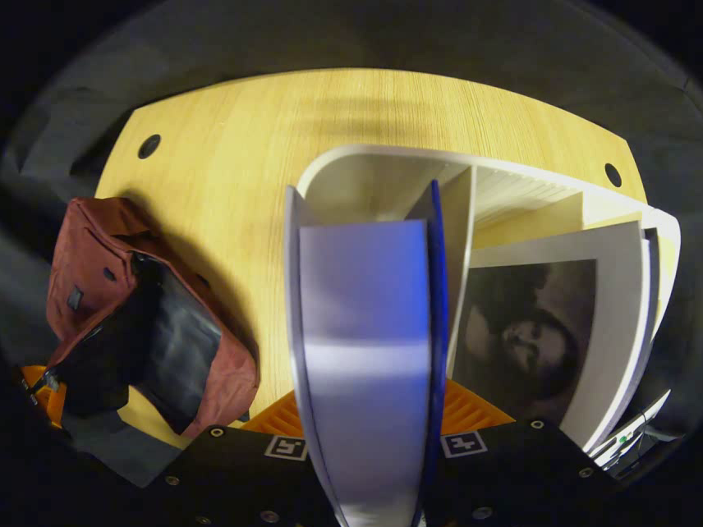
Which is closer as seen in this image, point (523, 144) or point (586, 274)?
point (586, 274)

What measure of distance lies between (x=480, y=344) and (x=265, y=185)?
31.3 cm

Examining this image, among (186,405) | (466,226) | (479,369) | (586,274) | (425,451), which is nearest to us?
(425,451)

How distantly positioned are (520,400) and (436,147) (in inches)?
12.83

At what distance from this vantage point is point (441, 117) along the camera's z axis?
30.1 cm

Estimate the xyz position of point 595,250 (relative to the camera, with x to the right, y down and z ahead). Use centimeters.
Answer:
(11.6, -0.7, 8.6)

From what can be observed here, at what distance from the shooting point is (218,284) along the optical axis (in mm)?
318

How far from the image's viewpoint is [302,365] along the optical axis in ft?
0.226

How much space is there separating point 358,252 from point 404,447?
0.072 metres

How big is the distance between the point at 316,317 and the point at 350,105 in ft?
1.181

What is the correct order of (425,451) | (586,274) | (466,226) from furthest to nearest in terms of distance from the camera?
(466,226) → (586,274) → (425,451)

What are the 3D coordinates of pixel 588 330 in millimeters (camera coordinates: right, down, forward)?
(113, 37, 85)

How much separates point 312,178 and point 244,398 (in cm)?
33.1

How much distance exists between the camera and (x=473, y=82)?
0.966 ft

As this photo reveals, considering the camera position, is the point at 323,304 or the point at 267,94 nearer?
the point at 323,304

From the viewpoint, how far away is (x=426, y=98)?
30.3cm

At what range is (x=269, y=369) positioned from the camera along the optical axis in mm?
313

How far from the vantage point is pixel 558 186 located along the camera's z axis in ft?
0.394

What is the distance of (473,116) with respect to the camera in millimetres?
298

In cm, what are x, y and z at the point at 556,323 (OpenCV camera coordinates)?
(11.0, 3.7, 10.8)

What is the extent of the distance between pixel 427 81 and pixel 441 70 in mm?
34

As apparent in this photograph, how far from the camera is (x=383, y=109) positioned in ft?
1.006

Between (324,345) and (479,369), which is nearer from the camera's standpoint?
(324,345)
